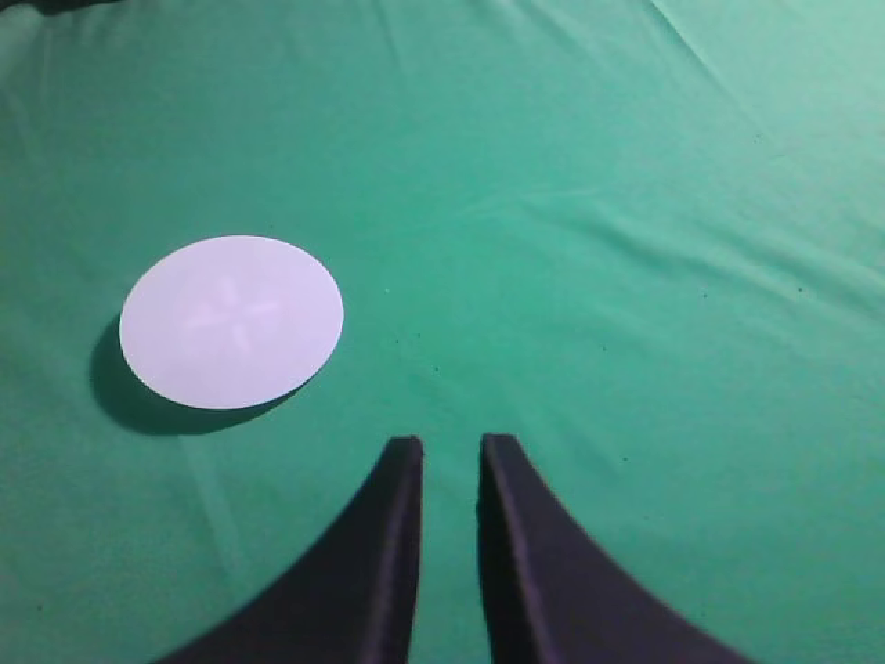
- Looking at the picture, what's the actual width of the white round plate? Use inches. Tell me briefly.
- Best guess: 4.6 inches.
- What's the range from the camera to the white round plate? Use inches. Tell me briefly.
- Its depth is about 14.8 inches.
